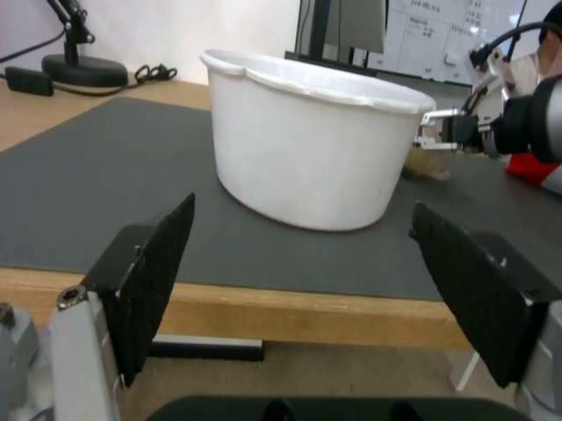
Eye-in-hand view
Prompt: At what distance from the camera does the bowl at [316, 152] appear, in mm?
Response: 209 mm

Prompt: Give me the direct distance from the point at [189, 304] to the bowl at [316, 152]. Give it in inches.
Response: 4.6 in

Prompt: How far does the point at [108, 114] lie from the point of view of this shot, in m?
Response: 0.401 m

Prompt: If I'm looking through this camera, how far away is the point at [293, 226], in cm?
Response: 24.6 cm

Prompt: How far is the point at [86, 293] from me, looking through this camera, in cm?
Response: 7.6 cm

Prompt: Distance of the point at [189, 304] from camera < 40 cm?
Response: Yes

